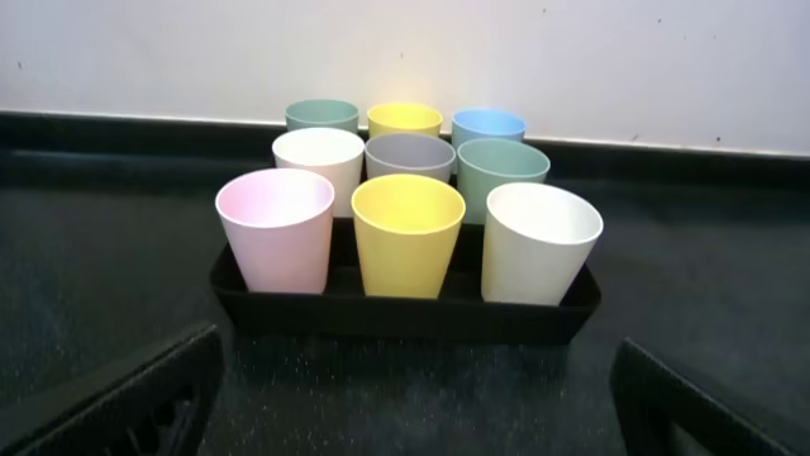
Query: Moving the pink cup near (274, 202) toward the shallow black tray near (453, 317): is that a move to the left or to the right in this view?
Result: right
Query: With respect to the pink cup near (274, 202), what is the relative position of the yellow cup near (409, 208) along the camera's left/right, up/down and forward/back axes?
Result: right 9.8 cm, then down 0.4 cm, then forward 1.3 cm
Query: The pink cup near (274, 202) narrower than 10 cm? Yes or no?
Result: yes
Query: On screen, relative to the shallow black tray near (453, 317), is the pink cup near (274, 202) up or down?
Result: up
